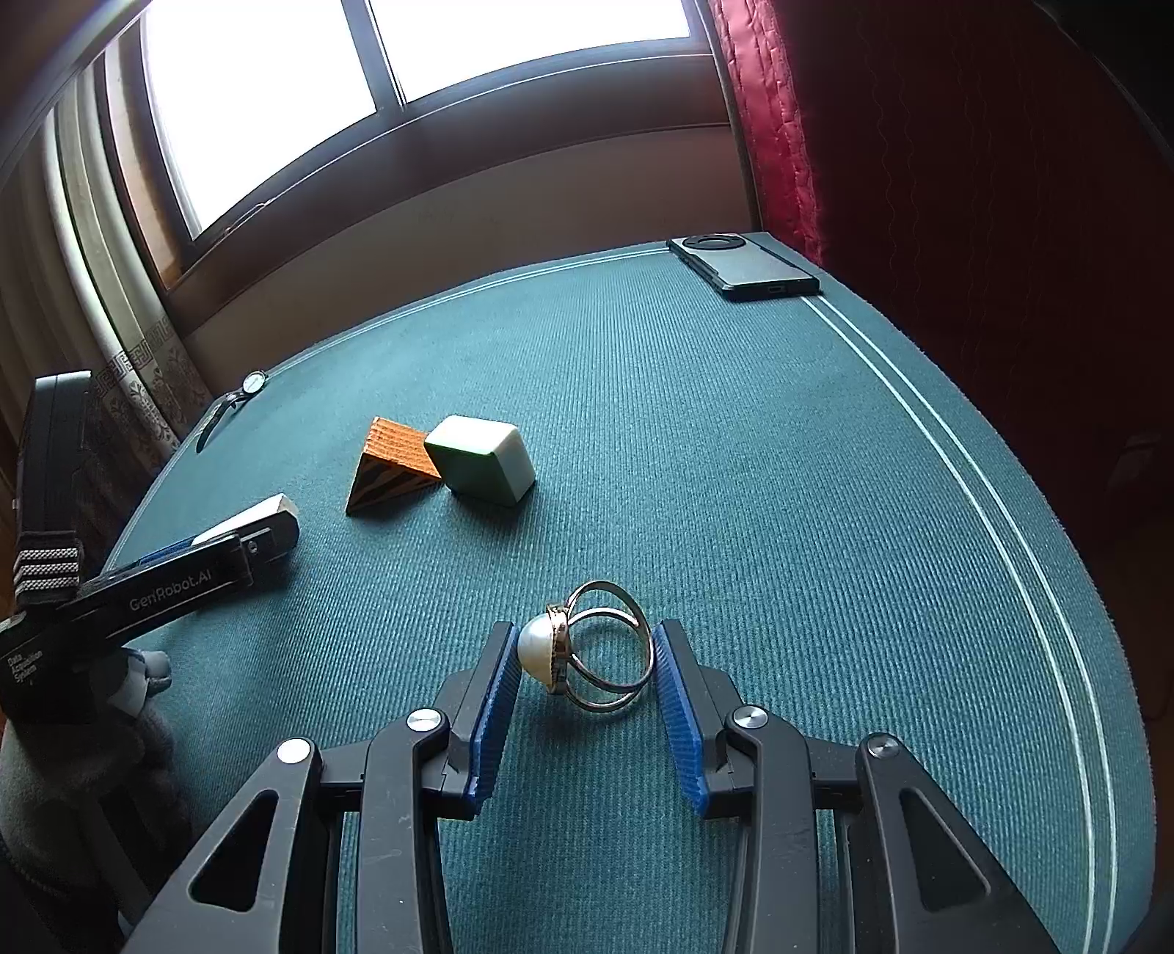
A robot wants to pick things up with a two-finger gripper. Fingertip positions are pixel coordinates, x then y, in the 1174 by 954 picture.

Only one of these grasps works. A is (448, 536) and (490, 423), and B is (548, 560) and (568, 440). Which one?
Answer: A

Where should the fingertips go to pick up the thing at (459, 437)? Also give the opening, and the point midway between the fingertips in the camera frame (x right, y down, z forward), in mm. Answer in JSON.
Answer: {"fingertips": [[421, 465], [577, 476]], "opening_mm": 82, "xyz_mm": [-43, -20, 191]}

